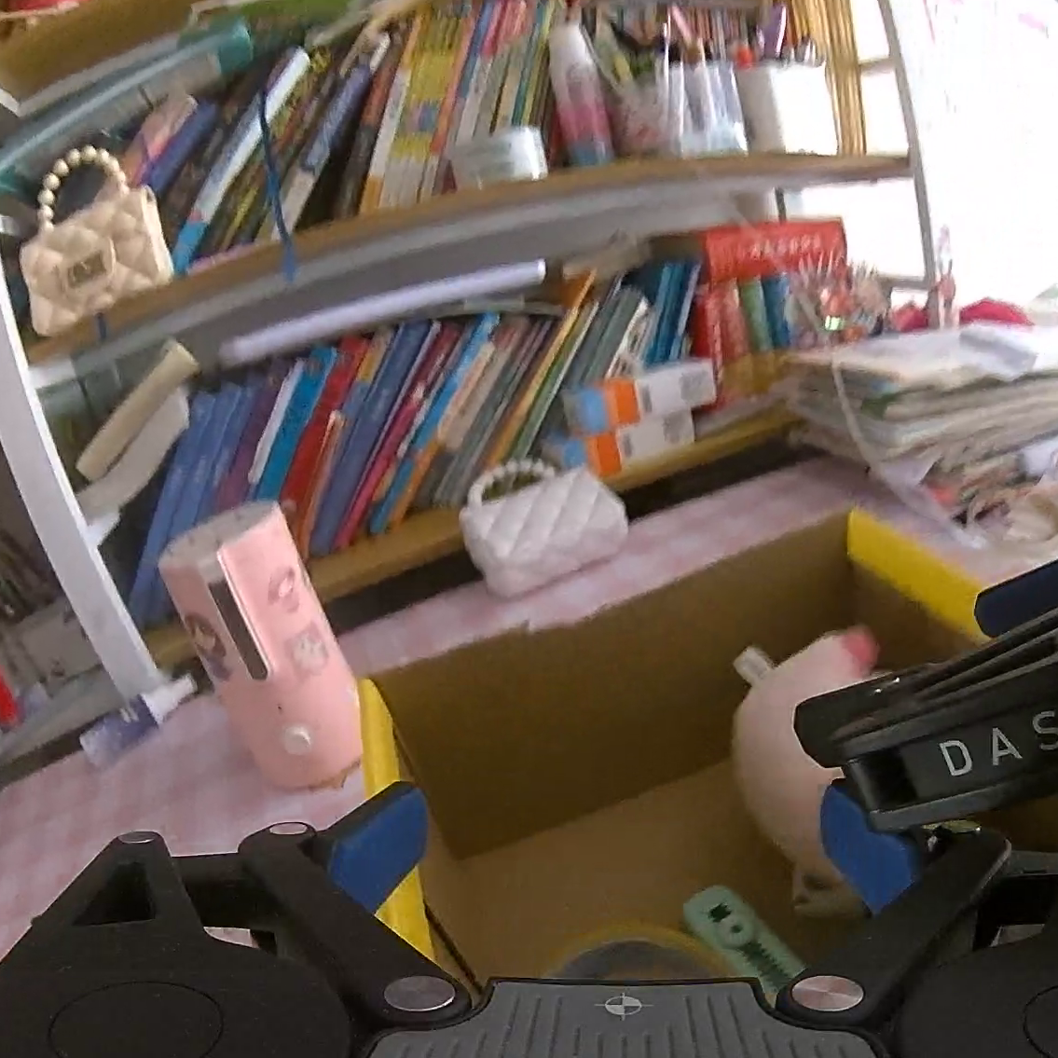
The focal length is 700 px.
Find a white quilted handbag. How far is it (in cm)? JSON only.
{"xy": [545, 529], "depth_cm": 55.0}
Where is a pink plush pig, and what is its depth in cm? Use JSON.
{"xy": [772, 714], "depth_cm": 25.7}
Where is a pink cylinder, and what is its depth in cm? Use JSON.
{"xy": [254, 651], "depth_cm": 34.4}
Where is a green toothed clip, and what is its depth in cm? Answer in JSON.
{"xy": [739, 934], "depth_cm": 25.2}
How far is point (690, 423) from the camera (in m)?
0.683
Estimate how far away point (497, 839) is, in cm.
33.0
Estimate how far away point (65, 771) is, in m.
0.453
